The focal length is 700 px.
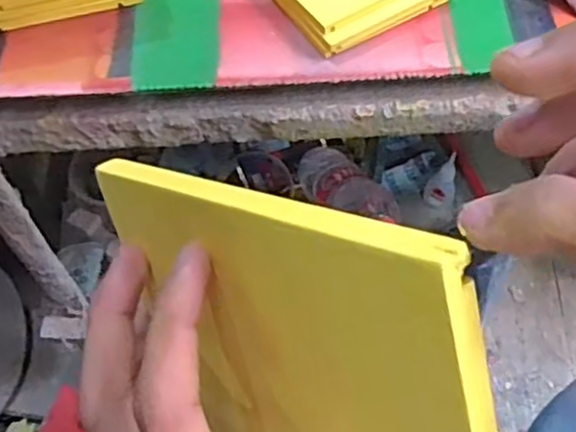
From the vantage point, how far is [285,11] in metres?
0.515

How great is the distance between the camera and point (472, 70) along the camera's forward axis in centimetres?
47.5

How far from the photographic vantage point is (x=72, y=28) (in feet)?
1.725

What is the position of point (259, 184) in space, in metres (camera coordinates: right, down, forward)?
(-0.028, -0.037, 0.800)

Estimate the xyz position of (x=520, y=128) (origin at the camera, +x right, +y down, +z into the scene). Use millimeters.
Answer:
(51, -19, 147)

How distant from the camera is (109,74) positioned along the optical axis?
49.9 centimetres

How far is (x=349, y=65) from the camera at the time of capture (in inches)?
19.18

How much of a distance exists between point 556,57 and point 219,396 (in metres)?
0.158

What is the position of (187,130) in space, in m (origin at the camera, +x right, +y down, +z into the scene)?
(-0.070, -0.063, 0.518)

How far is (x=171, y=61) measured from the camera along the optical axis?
1.629ft

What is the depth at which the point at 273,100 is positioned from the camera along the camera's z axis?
504 mm

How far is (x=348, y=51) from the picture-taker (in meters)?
0.495

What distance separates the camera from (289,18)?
1.686 ft
